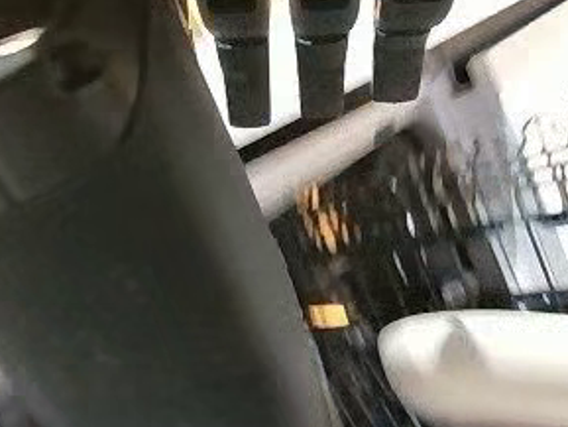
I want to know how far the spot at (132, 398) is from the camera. approximately 7.1 cm
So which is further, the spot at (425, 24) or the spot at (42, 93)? the spot at (425, 24)
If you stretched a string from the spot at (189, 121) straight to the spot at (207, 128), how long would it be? approximately 0.4 cm
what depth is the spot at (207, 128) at approximately 6.8 cm
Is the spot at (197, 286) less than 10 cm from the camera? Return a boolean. true
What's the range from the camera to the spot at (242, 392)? approximately 7.8 cm
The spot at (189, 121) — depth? approximately 6.4 cm
